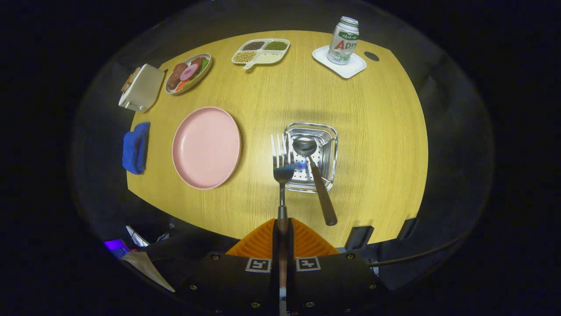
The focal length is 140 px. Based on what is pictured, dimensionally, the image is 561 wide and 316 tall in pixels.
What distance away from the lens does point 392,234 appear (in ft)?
0.819

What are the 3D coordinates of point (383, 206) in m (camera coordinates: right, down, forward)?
(0.227, 0.110, 0.256)

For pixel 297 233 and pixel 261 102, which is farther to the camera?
pixel 261 102

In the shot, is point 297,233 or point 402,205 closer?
point 297,233

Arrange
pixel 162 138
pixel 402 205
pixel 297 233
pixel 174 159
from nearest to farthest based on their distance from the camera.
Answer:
pixel 297 233
pixel 402 205
pixel 174 159
pixel 162 138

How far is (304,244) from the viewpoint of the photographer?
0.090m

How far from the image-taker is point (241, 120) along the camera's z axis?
0.307m

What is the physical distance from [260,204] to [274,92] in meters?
0.294

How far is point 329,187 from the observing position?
271 millimetres

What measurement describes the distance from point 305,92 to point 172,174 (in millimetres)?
438

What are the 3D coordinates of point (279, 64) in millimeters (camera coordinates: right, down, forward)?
(-10, -307, 298)

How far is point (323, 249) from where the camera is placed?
8.1 centimetres

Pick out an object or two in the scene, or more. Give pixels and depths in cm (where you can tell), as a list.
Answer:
- pink plate (206,147): 31.1 cm
- white toaster (141,87)
- metal fork (282,164)
- spoon (313,169)
- wooden table (372,131): 26.0 cm
- can (343,40)

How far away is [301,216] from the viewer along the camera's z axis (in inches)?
11.19

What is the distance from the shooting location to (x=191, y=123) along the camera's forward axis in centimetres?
31.0

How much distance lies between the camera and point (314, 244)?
89 mm

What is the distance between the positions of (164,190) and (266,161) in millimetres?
363

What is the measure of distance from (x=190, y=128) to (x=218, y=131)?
98 mm
